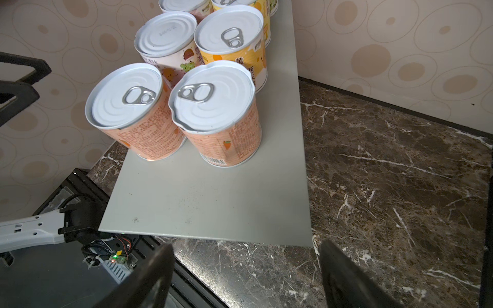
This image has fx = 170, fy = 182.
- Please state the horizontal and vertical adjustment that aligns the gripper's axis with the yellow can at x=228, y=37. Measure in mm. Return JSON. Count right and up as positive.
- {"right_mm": -16, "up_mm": 107}
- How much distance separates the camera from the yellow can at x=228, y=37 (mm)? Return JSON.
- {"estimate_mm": 178}
